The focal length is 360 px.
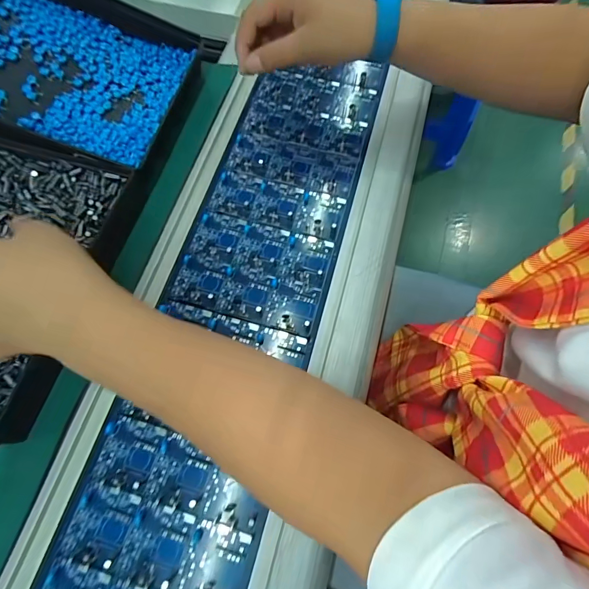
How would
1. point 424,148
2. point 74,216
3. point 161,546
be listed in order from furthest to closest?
point 424,148 > point 74,216 > point 161,546

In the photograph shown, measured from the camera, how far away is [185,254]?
32.5 cm

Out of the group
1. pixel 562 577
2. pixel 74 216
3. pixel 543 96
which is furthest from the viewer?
pixel 543 96

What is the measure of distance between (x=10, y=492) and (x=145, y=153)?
16.02 inches

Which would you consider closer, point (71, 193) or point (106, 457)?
point (106, 457)

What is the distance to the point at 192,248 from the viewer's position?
0.328 meters

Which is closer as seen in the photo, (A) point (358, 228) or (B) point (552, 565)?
(B) point (552, 565)

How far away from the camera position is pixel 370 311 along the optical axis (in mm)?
302

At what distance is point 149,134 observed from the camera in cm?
32.8

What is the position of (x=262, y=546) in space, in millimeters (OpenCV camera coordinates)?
(-23, 184, 263)

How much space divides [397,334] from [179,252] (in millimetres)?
236

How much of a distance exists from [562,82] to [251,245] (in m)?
0.317

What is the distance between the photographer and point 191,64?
372mm

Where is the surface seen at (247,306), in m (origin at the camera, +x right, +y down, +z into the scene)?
(-0.040, 0.010, 0.310)

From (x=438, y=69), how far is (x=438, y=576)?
38.2cm

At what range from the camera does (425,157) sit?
1.089 metres

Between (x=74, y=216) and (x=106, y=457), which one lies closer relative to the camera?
(x=106, y=457)

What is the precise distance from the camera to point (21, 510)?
15.82 inches

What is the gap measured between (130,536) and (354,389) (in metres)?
0.188

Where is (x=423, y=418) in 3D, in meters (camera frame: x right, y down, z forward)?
(0.108, 0.104, 0.301)

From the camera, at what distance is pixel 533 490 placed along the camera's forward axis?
0.172m

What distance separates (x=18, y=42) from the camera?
0.334 m

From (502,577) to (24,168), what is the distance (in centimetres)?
42.6
